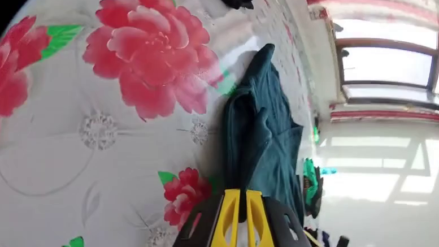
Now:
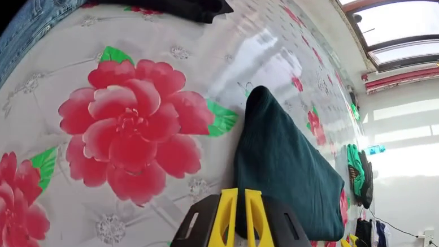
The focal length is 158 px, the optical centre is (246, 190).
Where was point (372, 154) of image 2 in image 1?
[324, 173]
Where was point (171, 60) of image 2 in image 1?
[202, 19]
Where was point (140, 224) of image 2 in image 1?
[135, 138]
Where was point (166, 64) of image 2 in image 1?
[198, 20]
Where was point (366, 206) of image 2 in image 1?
[313, 216]
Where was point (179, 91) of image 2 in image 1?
[203, 45]
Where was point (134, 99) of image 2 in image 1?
[168, 29]
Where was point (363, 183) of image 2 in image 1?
[315, 193]
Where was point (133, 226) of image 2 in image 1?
[126, 138]
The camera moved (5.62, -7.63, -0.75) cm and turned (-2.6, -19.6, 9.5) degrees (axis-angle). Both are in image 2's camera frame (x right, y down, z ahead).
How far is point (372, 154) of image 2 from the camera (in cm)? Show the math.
In image 1: (324, 173)
Lens distortion: too large to triangulate
Estimated depth ≈ 118.8 cm
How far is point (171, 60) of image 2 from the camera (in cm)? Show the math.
In image 1: (202, 19)
Lens distortion: too large to triangulate
Estimated depth ≈ 18.0 cm
